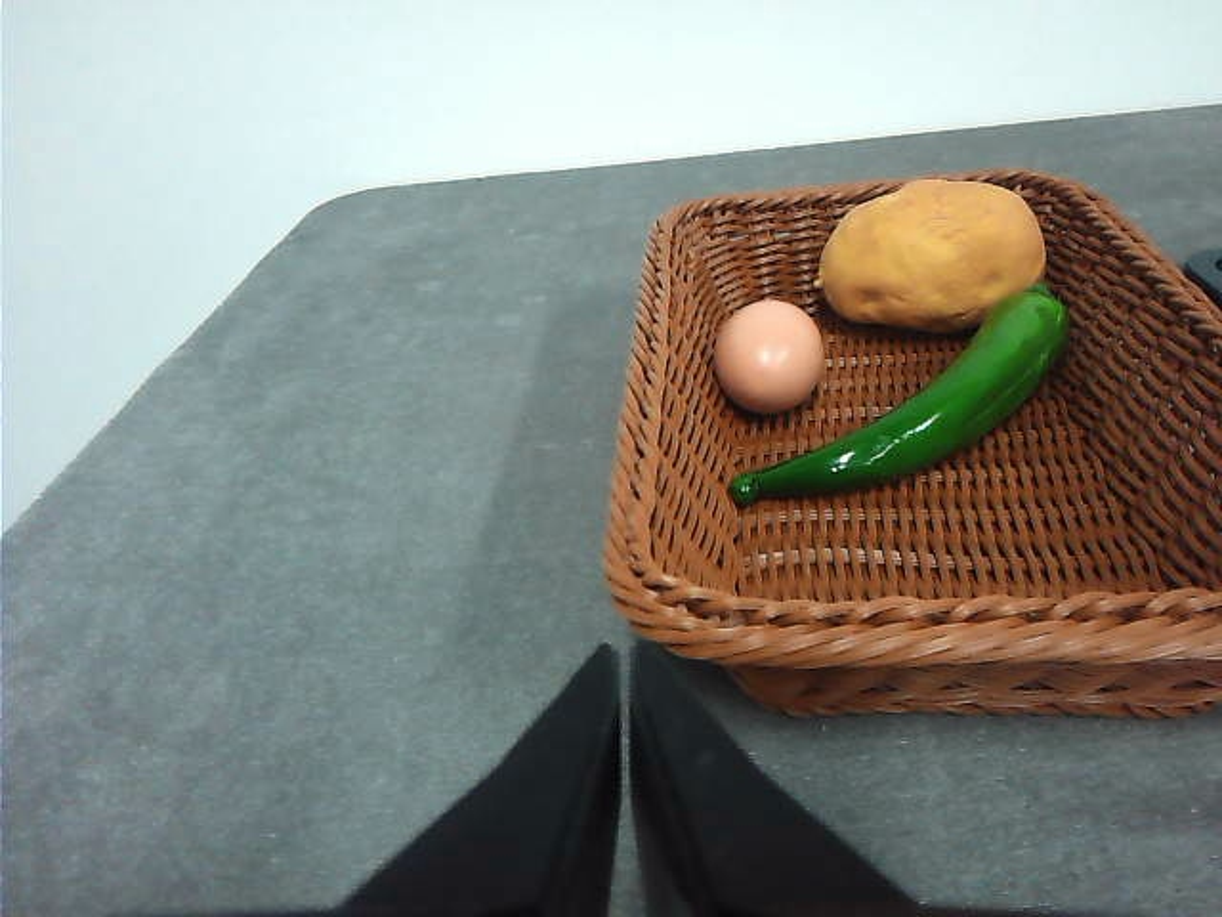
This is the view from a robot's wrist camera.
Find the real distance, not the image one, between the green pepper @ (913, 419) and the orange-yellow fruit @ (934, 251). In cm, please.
9.2
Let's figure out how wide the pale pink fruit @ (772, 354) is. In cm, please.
4.2
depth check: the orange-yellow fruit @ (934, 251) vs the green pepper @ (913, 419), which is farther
orange-yellow fruit
